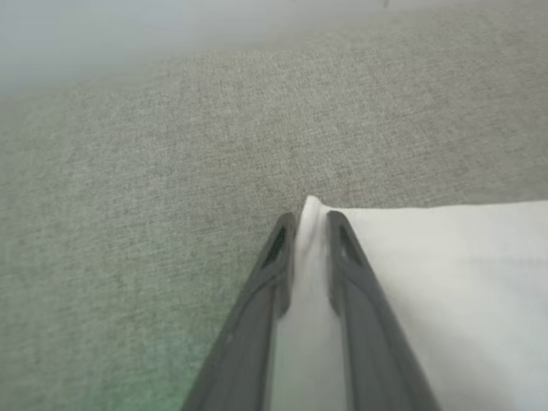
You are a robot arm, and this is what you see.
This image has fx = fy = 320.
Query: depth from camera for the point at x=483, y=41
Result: 4.6 inches
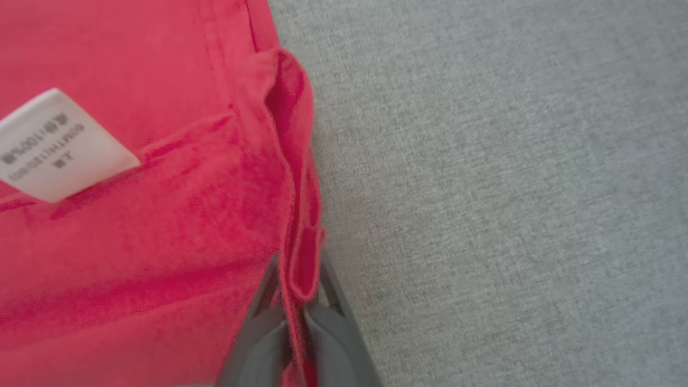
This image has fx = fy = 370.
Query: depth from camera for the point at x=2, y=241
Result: 4.4 inches
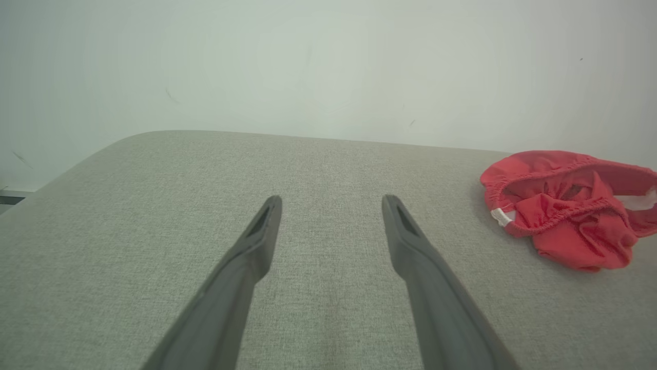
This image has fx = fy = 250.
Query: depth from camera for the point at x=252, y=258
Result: 3.2 inches
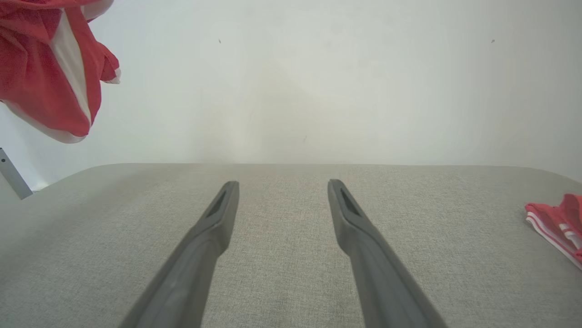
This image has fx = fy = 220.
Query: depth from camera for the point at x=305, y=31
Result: 18.5 inches
